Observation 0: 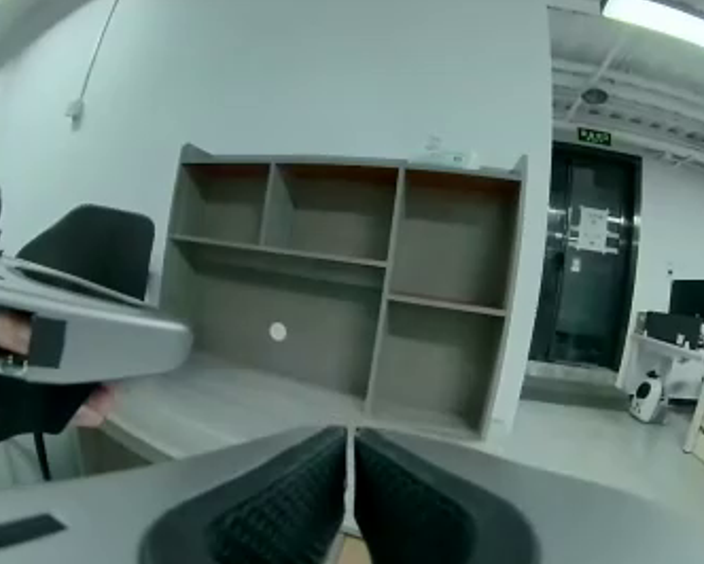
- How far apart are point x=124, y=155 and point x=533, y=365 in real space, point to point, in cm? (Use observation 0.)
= 367.8
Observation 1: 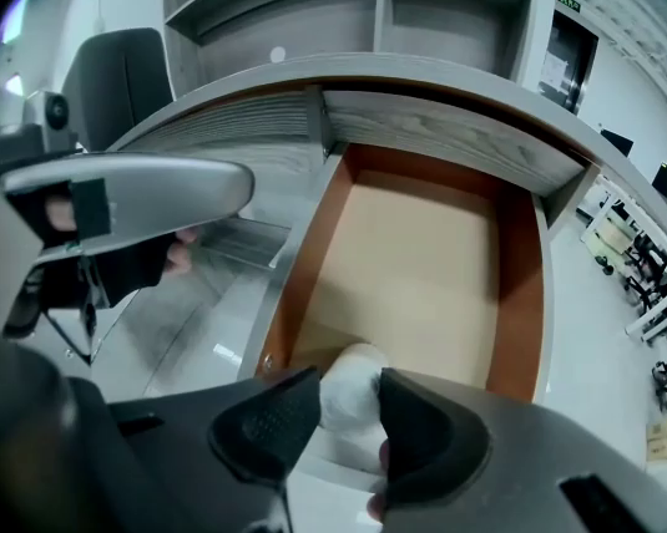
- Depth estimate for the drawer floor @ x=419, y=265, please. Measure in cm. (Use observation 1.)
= 16.5
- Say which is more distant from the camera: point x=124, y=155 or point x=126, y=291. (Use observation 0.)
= point x=124, y=155
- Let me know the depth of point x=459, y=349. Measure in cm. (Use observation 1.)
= 13.1
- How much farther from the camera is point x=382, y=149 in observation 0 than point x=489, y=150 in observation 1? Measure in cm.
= 66.9
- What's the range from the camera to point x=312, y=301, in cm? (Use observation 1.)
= 17.2
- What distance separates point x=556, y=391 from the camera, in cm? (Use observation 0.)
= 274.0
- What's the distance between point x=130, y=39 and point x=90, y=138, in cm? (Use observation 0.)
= 49.4
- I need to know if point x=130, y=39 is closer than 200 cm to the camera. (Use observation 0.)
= Yes.
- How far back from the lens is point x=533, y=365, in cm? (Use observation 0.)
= 301.3
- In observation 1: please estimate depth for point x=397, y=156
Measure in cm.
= 18.8
